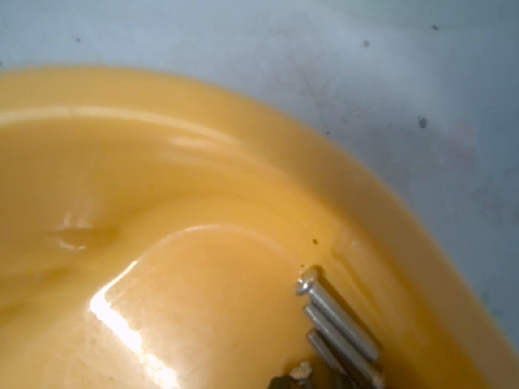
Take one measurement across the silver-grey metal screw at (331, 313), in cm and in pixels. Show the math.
Actual size ≈ 3.3 cm
Edge pixels: (301, 275), (369, 360)
Size in pixels = √((369 - 301)² + (360 - 275)²) = 109 px
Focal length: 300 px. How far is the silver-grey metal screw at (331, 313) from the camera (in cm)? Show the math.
Distance = focal length × actual size / size in pixels = 300 × 3.3 / 109 = 9.1 cm
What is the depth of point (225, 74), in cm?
9.8
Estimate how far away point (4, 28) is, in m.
0.092
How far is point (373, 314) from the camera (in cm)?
9.6
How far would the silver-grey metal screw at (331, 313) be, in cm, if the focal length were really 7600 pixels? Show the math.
Distance = focal length × actual size / size in pixels = 7600 × 3.3 / 109 = 230.1 cm
